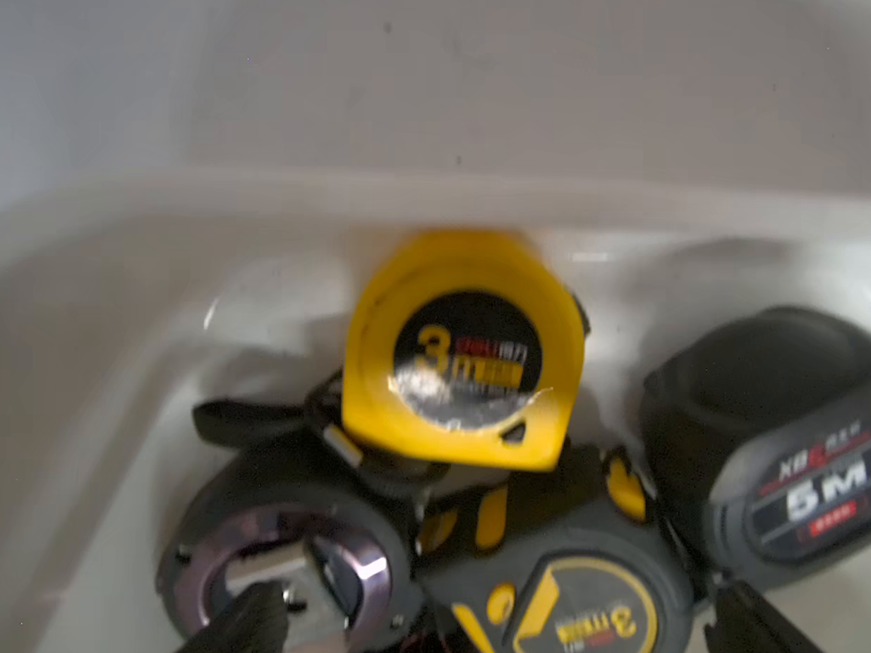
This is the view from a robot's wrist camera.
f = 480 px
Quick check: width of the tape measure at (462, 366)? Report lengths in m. Around 0.053 m across.
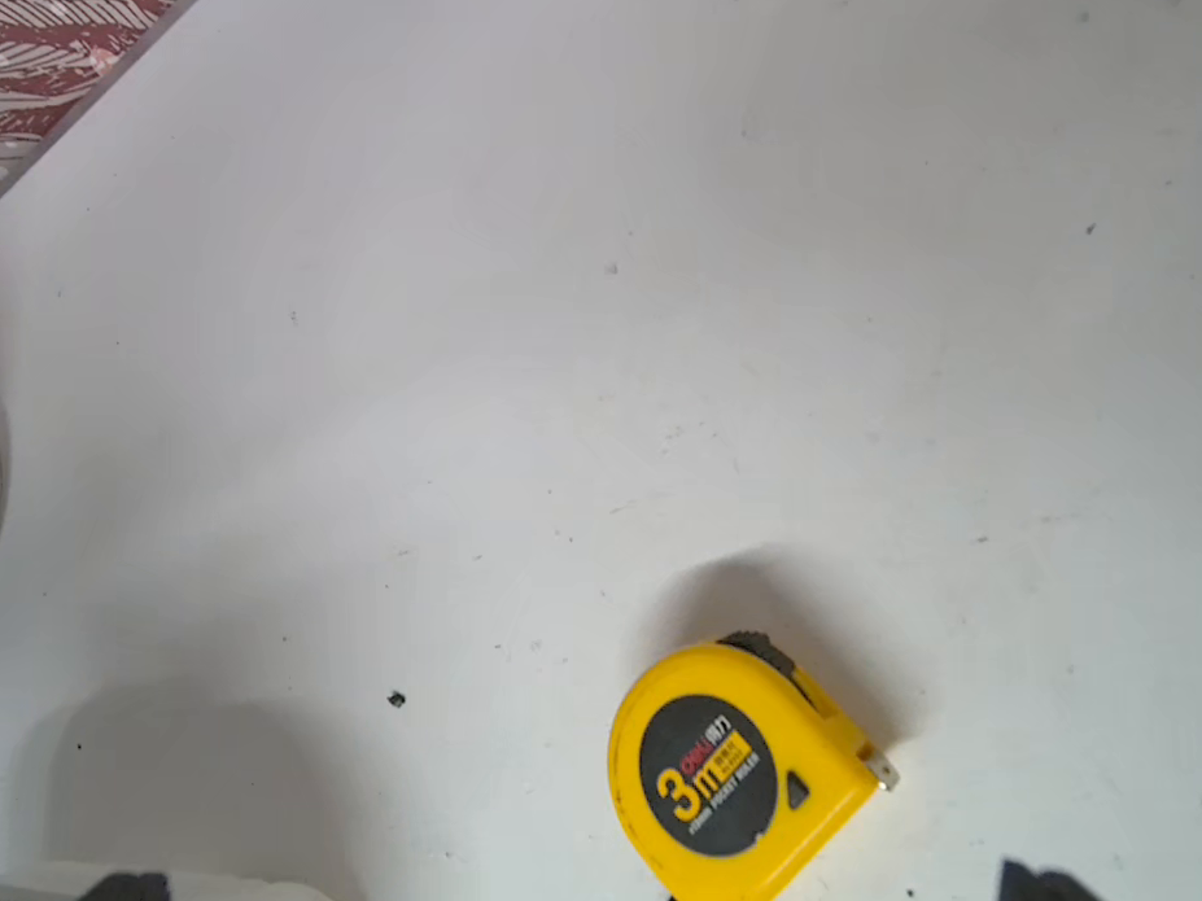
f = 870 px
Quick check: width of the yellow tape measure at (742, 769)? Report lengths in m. Around 0.058 m across.
